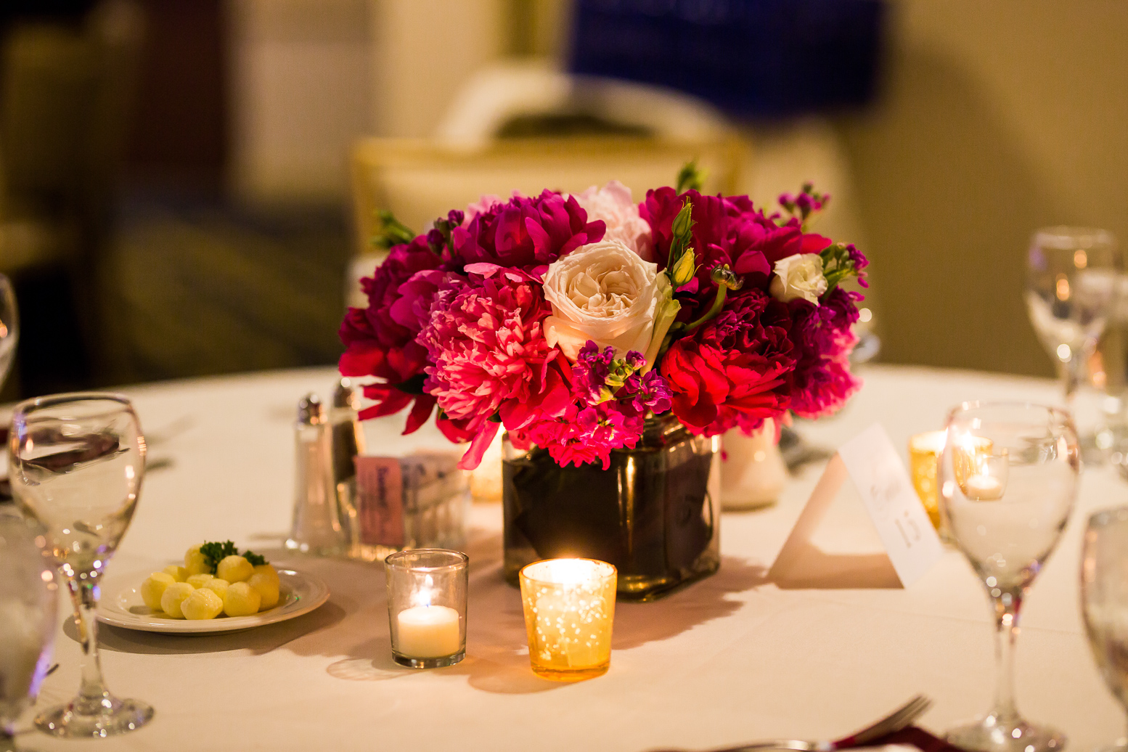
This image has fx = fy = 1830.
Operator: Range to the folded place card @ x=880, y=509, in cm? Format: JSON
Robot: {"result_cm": 126.2}
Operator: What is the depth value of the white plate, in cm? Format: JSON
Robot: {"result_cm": 115.3}
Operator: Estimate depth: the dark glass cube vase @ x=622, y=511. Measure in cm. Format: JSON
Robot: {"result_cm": 121.7}
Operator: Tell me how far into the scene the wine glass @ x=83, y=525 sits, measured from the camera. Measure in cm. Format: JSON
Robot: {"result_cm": 105.3}
